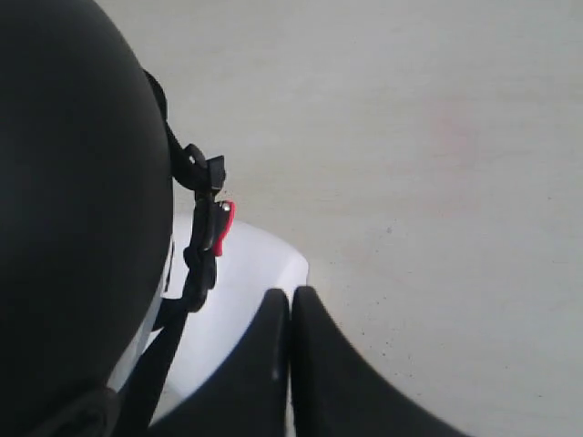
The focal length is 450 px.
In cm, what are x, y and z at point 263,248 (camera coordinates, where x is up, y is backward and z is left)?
(-3.9, -34.2, 2.0)

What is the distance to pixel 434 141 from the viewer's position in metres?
0.375

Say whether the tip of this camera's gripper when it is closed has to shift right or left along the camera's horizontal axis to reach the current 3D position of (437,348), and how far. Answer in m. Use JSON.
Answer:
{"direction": "right", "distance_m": 0.109}

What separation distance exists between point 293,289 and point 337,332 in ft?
0.894

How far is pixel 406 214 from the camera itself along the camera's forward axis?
368 millimetres

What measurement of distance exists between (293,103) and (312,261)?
0.522 feet

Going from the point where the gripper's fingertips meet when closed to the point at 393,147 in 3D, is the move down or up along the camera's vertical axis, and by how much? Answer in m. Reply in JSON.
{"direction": "up", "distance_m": 0.076}

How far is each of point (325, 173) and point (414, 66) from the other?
0.122m

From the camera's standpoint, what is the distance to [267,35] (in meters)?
0.481

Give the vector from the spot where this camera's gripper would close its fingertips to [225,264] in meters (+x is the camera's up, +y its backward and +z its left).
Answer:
(-0.017, -0.208, 0.047)

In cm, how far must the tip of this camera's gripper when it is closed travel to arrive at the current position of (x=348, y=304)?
25.8

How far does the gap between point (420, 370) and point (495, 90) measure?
22.7cm

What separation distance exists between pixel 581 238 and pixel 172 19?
483 millimetres

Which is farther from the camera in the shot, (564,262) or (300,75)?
(300,75)

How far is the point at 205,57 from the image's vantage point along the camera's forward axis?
0.509 meters

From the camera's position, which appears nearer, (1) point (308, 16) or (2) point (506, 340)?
(2) point (506, 340)

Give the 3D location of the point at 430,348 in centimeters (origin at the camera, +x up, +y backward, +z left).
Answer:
(-11.1, -33.4, -10.3)

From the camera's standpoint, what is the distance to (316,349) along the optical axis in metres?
0.085

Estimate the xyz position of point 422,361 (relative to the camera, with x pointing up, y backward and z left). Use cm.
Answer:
(-12.1, -33.4, -9.7)

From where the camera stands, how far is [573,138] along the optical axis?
0.332 m

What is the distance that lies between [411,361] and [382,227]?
0.346 ft

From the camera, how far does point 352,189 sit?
0.393 metres

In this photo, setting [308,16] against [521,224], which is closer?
[521,224]

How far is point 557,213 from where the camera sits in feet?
1.062

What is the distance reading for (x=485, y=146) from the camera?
1.171 ft
